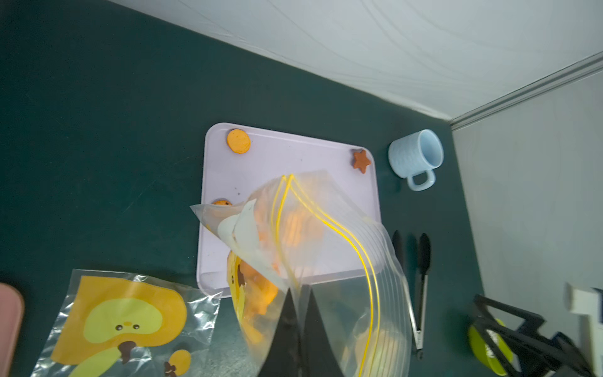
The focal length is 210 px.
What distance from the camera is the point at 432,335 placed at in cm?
49.2

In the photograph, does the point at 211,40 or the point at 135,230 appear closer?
the point at 135,230

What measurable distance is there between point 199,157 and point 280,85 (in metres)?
0.226

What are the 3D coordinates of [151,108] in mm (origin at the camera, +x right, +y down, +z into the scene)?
(-233, -109, 337)

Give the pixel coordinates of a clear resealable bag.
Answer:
(326,228)

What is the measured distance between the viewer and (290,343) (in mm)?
65

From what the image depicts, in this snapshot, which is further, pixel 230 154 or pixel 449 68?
pixel 449 68

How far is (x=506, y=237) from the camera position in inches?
24.53

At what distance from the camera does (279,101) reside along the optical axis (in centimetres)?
44.6

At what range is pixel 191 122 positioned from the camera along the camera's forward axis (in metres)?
0.359

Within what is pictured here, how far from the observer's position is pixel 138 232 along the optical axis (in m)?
0.296

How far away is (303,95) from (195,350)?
0.469m

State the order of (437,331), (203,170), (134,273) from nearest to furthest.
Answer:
(134,273), (203,170), (437,331)

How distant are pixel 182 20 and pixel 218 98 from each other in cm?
13.7

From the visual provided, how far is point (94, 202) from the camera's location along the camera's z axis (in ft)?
0.928

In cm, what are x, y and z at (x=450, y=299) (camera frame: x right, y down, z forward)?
(39.3, 28.5, 54.5)

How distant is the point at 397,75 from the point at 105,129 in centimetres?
60.3

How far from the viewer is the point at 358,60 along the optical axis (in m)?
0.481
